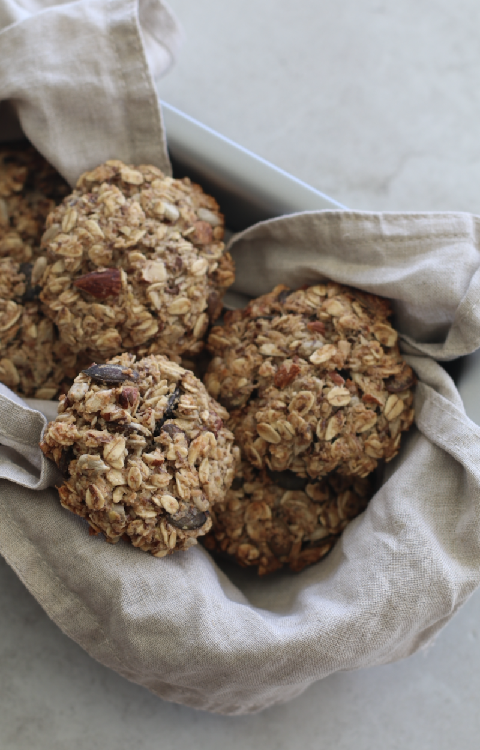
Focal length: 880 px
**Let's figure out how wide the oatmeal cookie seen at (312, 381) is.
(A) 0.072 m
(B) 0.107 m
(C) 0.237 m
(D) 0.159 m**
A

